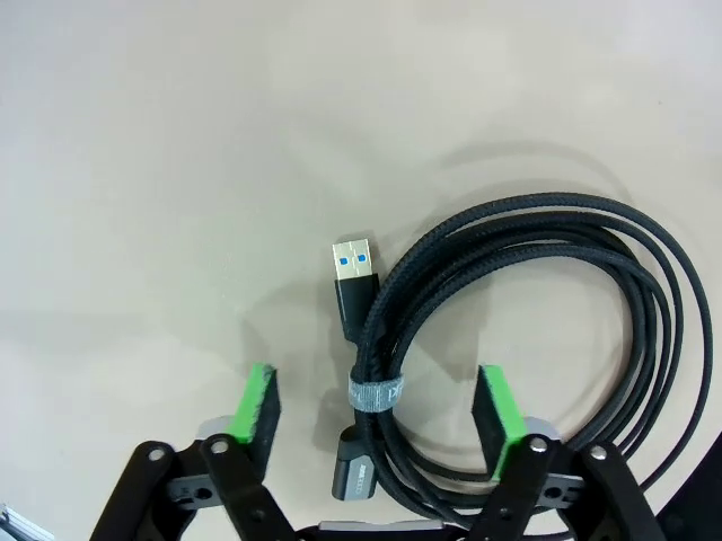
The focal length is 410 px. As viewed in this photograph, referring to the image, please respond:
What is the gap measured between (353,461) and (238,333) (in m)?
0.07

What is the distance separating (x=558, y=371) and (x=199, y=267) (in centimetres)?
15.2

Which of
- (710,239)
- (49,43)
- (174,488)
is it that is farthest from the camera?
(710,239)

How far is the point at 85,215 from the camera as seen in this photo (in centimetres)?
13.2

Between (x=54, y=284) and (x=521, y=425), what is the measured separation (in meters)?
0.18

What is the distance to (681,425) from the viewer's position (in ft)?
0.59

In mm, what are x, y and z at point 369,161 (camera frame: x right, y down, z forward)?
(2, -39, 131)

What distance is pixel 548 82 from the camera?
0.403 feet

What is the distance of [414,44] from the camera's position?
11.9 centimetres

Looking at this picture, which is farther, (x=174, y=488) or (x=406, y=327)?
(x=406, y=327)

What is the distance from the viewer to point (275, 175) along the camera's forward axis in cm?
13.1

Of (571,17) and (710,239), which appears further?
(710,239)

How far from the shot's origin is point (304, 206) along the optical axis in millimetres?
135

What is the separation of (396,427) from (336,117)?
118mm

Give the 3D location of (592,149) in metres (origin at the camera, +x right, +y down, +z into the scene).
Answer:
(0.086, -0.049, 0.130)

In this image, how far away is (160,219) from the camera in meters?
0.13

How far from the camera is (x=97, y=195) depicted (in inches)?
5.10

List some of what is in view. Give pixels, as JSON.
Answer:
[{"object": "strapped black braided cable coil", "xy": [530, 339]}]
